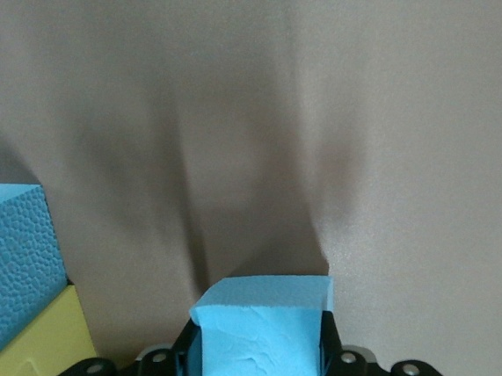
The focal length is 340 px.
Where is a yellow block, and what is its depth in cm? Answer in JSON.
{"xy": [55, 342], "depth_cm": 17.5}
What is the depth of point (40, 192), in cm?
16.8
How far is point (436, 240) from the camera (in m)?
0.18
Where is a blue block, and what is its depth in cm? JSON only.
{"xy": [32, 268], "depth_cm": 16.4}
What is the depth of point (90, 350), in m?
0.20
